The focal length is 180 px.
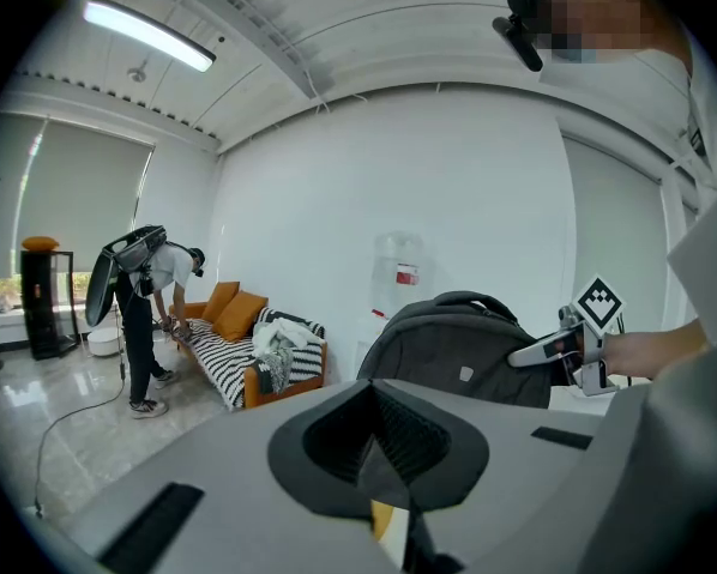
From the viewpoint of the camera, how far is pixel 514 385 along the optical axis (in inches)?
8.01

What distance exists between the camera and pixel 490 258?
35.85 inches

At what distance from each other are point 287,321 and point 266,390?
490 mm

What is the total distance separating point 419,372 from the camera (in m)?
0.265

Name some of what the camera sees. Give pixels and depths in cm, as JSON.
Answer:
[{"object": "striped sofa", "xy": [246, 348], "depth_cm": 123.1}, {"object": "backpack", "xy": [462, 348], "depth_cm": 23.6}]

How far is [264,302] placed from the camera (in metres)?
1.585

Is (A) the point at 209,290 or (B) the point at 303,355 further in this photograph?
(A) the point at 209,290

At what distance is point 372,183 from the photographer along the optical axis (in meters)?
1.194

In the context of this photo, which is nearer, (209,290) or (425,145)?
(425,145)

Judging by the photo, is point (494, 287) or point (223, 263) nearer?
point (494, 287)

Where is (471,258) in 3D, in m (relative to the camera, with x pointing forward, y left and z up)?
(0.956, -0.669, 0.175)

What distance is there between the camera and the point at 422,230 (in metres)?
1.068

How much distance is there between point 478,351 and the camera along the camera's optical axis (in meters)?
0.228

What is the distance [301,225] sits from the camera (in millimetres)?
1434

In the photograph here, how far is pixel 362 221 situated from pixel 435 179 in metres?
0.566

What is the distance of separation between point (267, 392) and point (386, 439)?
0.985 metres

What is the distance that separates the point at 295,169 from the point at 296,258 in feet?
2.819

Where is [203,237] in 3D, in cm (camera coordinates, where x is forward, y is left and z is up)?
(205.6, 215.9, 69.4)
